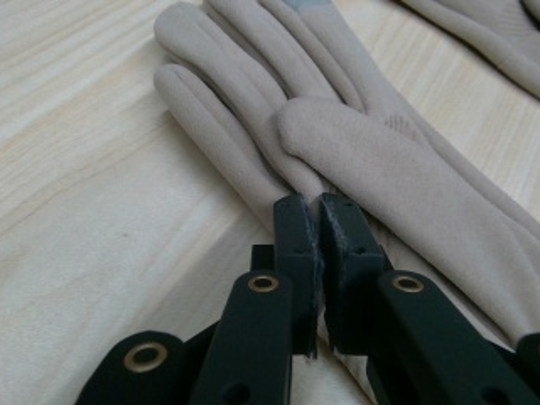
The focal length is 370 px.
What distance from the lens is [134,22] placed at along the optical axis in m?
0.149

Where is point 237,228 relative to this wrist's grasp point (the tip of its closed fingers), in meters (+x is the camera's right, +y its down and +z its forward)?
(-0.023, 0.001, 0.003)

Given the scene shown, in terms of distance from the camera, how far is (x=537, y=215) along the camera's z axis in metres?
0.139

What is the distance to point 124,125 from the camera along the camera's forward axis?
12.7cm

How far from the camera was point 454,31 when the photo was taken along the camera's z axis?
0.176 m

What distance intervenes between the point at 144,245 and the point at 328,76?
8.5cm

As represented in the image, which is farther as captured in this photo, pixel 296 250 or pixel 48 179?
pixel 48 179

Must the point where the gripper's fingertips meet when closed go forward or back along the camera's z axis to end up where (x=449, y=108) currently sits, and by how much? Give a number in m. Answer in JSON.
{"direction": "forward", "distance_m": 0.044}

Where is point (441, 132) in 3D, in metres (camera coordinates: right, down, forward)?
(0.071, -0.029, 0.150)

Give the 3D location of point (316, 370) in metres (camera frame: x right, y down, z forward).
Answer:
(0.012, 0.045, 0.097)

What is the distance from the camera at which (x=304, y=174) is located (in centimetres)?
10.1

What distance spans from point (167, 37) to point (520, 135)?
150 millimetres

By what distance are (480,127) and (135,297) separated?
151 millimetres

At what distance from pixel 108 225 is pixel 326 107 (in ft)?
0.242

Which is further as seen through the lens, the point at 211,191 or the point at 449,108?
the point at 449,108

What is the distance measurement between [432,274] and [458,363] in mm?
52

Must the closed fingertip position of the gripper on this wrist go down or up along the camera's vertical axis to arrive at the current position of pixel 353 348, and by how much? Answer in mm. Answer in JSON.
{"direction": "down", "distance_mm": 24}

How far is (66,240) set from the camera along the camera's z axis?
10.8 centimetres

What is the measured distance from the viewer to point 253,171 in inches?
4.01

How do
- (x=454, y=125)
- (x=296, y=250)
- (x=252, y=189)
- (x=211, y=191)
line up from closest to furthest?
1. (x=296, y=250)
2. (x=252, y=189)
3. (x=211, y=191)
4. (x=454, y=125)

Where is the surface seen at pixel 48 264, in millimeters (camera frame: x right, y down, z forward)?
(-63, 17, 105)

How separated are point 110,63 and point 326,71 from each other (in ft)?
0.264

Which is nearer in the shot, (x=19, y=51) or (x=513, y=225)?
(x=513, y=225)

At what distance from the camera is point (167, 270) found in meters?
0.109

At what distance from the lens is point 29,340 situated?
0.096m

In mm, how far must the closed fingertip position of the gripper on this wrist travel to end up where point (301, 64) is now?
56

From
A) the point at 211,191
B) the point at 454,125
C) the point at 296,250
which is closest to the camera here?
the point at 296,250
